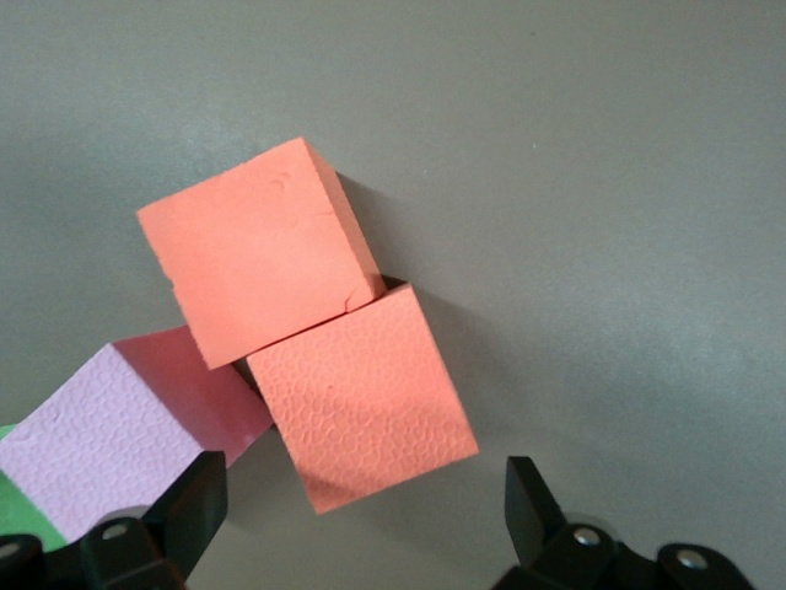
the pink cube at x=112, y=443 fingertip range: 9 centimetres.
